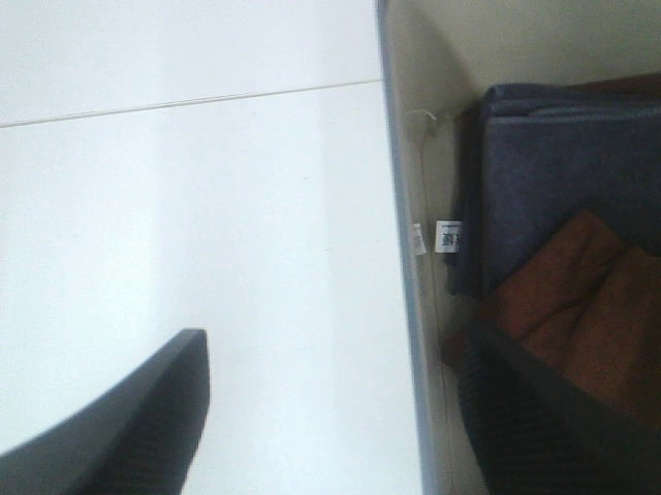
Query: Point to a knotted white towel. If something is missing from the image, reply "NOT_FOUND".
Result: NOT_FOUND
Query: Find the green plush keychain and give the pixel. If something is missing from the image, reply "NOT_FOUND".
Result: NOT_FOUND
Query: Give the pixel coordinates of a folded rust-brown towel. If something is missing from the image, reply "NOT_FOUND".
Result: (577, 308)
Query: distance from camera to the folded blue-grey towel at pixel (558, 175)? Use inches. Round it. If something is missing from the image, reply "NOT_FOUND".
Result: roughly 15 inches
